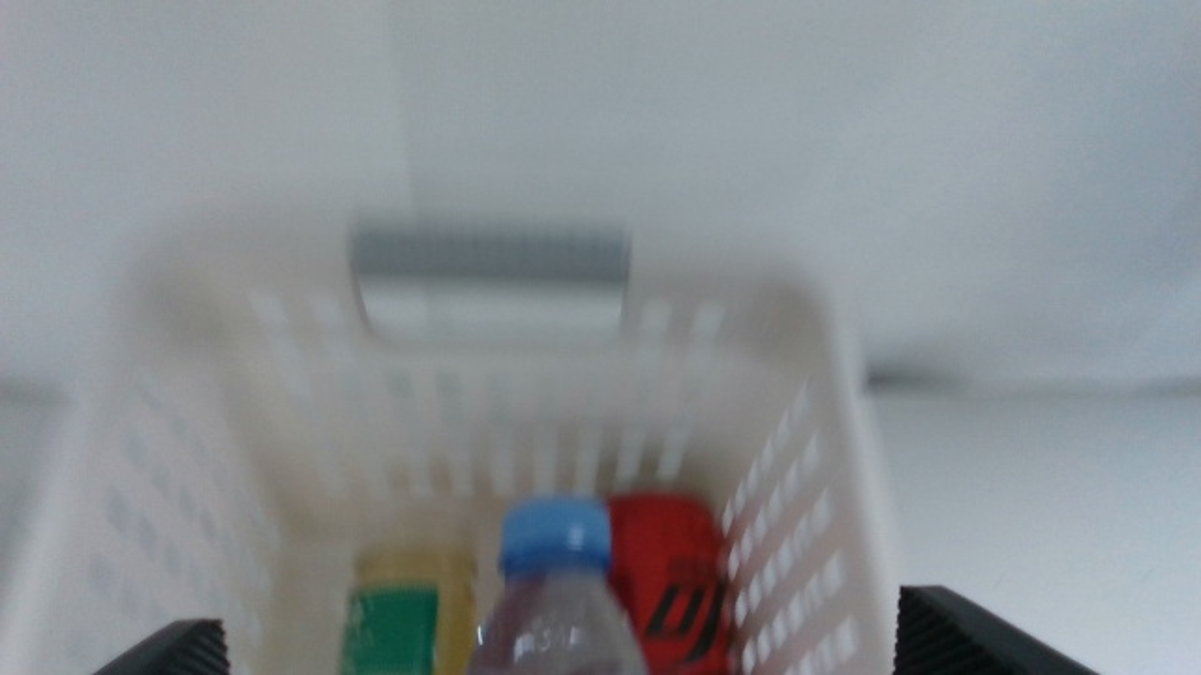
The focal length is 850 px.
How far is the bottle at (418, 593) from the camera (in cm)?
30.5
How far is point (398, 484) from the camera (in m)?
0.329
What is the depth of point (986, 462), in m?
0.371
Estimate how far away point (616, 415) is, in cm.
30.0
